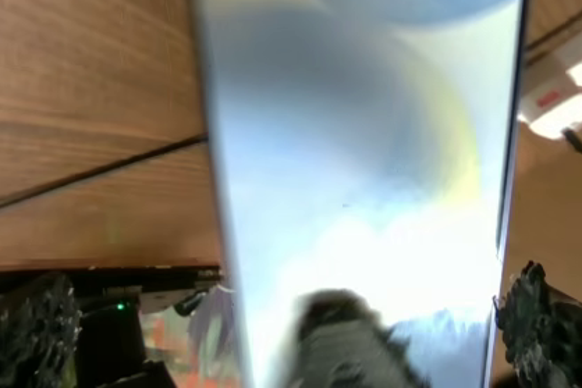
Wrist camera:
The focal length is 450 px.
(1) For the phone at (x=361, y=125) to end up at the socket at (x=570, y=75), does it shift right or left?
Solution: Right.
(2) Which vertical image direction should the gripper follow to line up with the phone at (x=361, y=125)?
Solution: Up.
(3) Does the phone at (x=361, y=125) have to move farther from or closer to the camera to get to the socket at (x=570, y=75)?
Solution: Farther.
